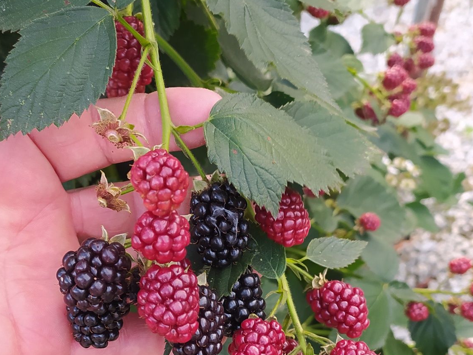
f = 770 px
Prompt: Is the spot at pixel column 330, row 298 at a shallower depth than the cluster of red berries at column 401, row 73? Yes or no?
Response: yes

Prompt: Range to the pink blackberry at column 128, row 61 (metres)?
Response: 0.246 m

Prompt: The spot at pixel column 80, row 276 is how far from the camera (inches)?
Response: 8.3 in

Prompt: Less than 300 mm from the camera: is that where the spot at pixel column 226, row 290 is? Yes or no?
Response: yes

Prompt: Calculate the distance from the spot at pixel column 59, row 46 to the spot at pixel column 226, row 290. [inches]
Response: 3.2 in

